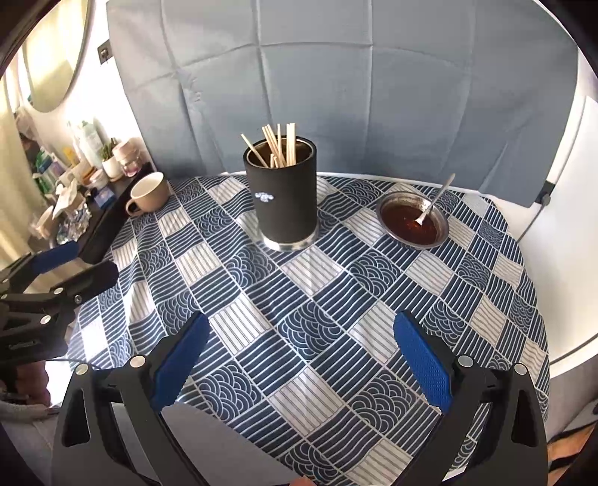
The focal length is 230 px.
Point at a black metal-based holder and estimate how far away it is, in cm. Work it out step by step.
Position in the image: (285, 199)
Endpoints: (254, 203), (315, 189)
Size in pixels = √((315 − 254)² + (203 − 189)²) = 63 px
Physical size ≈ 9.7 cm
Depth = focal length × physical size / size in pixels = 230 × 9.7 / 63 = 35.4 cm
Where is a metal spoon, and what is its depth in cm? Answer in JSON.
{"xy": [422, 217], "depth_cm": 40.4}
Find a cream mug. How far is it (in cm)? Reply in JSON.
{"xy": [150, 193], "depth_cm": 44.9}
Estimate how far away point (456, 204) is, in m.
0.46
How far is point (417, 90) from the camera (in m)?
0.32
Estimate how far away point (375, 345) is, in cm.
29.3
